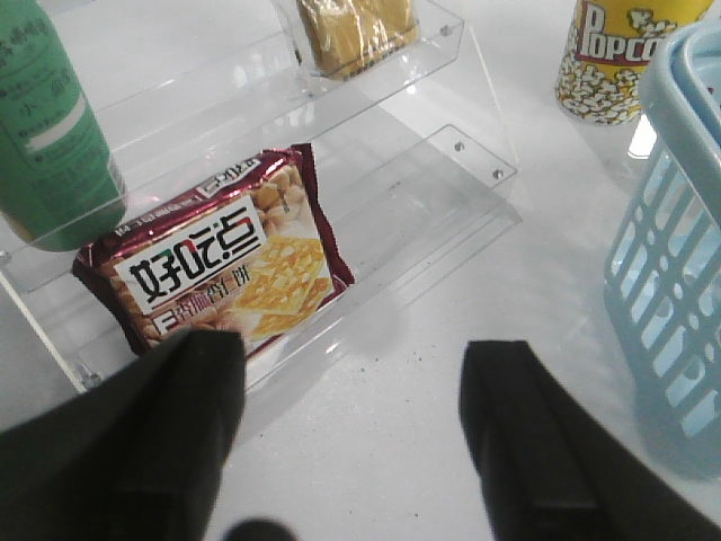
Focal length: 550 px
Q1. What's the z-distance of the surface at [337, 498] from the camera? Roughly is fine.
A1. 33cm

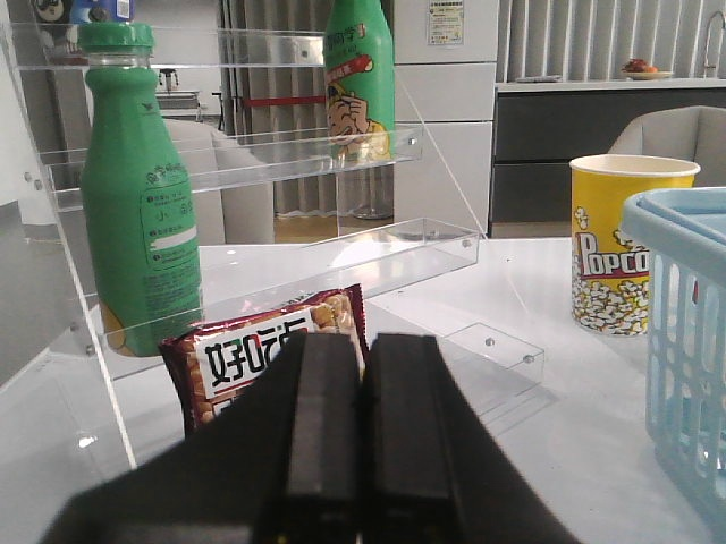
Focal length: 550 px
Q2. What's the z-distance of the surface at [166, 470] from the camera? Roughly is fine.
A2. 7cm

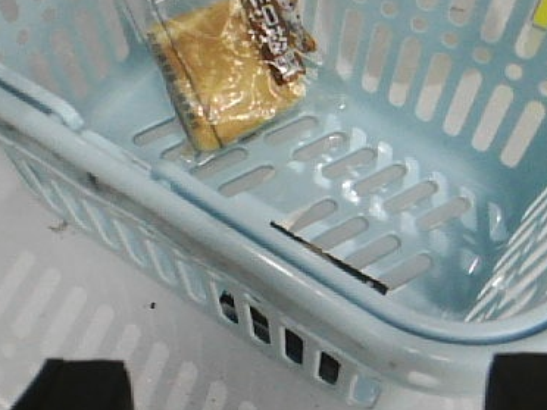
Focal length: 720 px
Q3. What's the z-distance of the surface at [466, 36] from the camera? Roughly is fine.
A3. 38cm

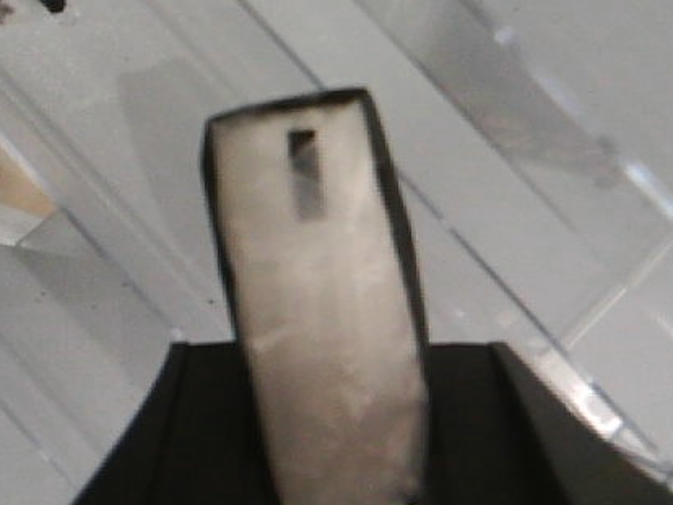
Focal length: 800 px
Q4. What's the z-distance of the surface at [436, 483] from the camera? Roughly is fine.
A4. 9cm

